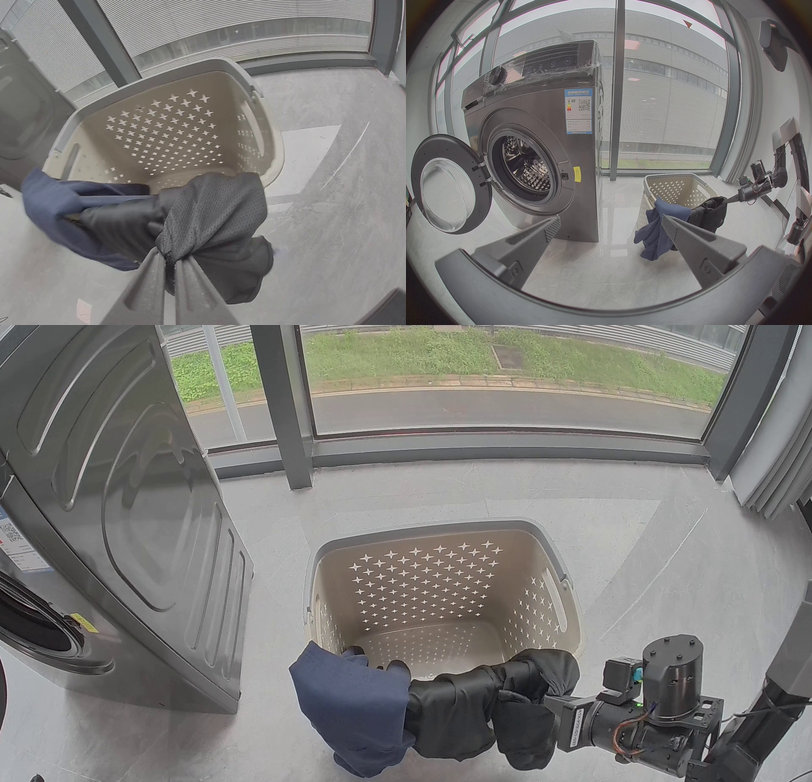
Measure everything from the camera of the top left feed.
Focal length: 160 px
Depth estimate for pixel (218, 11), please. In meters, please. roughly 0.596 meters
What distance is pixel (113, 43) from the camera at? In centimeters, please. roughly 59.0 centimeters
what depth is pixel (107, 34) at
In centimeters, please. roughly 54.7 centimeters
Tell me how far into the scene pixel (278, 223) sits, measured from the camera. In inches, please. roughly 16.9 inches
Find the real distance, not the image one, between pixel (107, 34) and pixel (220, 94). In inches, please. roughly 27.0 inches
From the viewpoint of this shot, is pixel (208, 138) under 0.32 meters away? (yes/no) no
